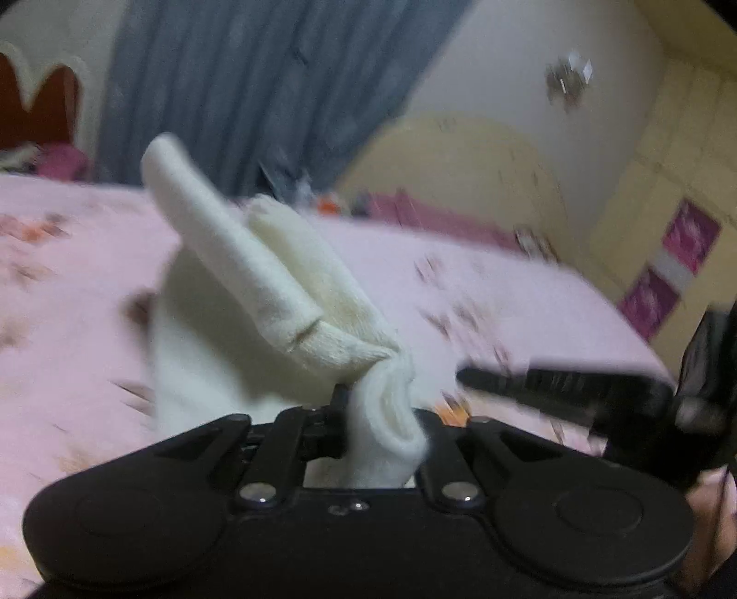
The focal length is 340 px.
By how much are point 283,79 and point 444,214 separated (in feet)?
3.474

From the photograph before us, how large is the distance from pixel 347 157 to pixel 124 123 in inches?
40.16

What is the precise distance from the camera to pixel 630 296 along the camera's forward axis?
1.896 m

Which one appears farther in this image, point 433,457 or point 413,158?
point 413,158

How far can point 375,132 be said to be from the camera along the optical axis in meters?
1.393

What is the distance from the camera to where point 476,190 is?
5.685 ft

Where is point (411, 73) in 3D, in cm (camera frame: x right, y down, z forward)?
(22.3, -107.9, 125.6)

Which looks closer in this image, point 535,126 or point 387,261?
point 387,261

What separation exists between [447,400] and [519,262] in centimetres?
55.7

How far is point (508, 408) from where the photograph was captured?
354 millimetres

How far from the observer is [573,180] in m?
1.822

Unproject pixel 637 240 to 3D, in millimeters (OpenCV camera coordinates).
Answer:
(1973, -527, 1821)

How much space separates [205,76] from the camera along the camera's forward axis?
3.358 ft

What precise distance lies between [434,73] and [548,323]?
1348mm

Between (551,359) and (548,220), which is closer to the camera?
(551,359)

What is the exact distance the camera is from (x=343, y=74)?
3.947 ft

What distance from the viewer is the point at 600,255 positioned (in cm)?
210.4

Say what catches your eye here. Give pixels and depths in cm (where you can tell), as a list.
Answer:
- cream folded cloth garment (277, 277)
- pink floral bedsheet (69, 286): 24.4 cm
